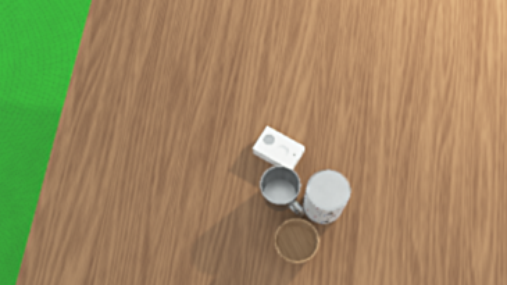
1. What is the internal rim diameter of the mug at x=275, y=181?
7 centimeters
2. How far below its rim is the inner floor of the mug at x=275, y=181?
6 centimeters
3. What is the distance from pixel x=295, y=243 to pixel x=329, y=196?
13 centimeters
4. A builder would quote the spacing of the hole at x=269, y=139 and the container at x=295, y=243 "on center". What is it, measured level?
20 centimeters
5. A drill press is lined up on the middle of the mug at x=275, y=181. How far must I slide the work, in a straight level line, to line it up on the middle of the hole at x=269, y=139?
10 centimeters
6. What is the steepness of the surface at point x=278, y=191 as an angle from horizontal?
0°
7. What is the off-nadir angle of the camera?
21°
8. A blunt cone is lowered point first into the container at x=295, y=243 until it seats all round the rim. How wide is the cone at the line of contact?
7 centimeters
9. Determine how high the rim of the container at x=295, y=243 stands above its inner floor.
4 centimeters
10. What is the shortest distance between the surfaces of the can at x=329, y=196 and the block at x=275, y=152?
5 centimeters
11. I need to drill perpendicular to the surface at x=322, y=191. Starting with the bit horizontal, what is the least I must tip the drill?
90°
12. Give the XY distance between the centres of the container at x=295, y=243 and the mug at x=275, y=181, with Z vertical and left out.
10 centimeters
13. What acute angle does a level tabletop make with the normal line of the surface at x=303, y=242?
89°
